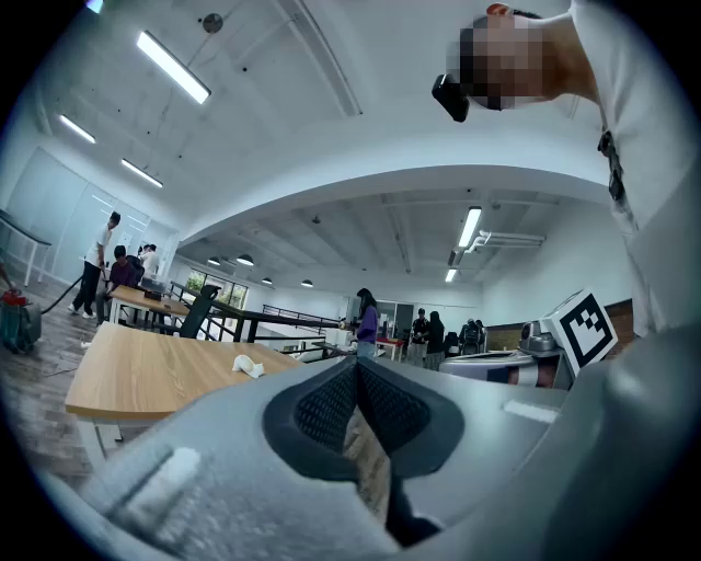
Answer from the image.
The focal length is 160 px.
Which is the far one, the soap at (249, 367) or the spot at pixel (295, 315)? the spot at pixel (295, 315)
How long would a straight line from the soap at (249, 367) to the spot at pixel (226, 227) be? 2.60 m
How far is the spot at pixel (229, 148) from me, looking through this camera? 2.25 m
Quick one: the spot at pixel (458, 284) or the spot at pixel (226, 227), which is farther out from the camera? the spot at pixel (458, 284)
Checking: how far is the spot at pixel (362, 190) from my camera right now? 1.27 m
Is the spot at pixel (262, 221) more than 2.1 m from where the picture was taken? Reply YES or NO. YES
